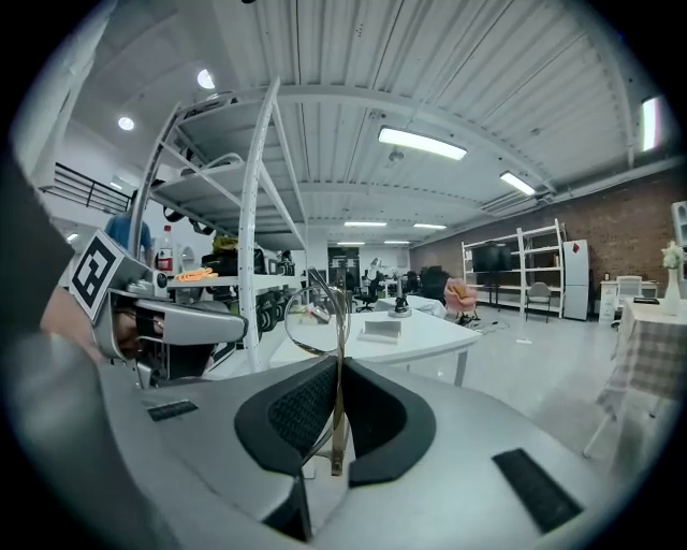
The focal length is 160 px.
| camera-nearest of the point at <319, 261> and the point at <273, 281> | the point at <273, 281> |
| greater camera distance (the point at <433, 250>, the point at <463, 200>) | the point at <433, 250> |
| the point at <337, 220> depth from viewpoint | 445 cm |
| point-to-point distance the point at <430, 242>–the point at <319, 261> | 388 cm |
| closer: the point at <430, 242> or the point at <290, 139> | the point at <290, 139> |
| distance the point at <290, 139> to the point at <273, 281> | 222 cm |
